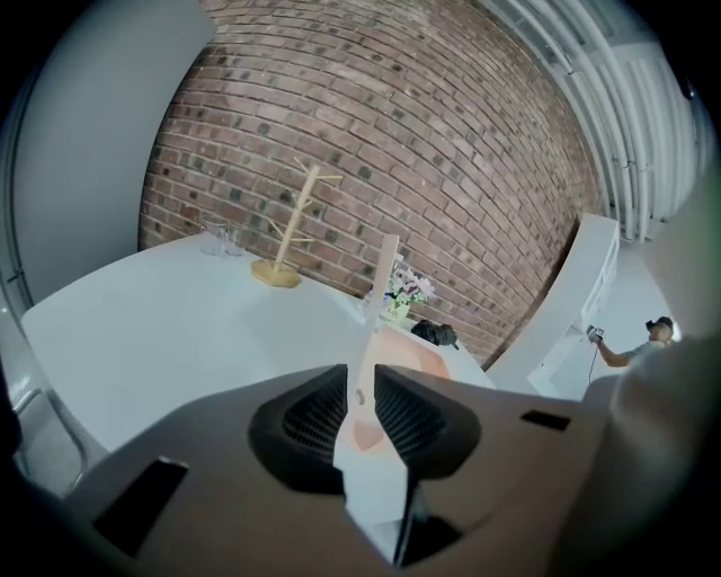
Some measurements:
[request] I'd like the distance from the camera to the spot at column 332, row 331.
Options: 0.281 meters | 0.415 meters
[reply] 0.415 meters
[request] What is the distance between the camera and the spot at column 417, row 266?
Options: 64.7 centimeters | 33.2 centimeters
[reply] 64.7 centimeters
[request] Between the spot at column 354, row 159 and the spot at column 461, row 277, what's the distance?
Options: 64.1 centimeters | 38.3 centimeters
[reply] 64.1 centimeters
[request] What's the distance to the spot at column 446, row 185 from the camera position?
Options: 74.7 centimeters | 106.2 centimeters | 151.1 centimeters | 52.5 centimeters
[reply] 52.5 centimeters
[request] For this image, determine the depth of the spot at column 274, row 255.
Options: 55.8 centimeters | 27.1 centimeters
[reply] 55.8 centimeters
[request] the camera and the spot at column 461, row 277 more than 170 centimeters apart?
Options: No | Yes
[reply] No
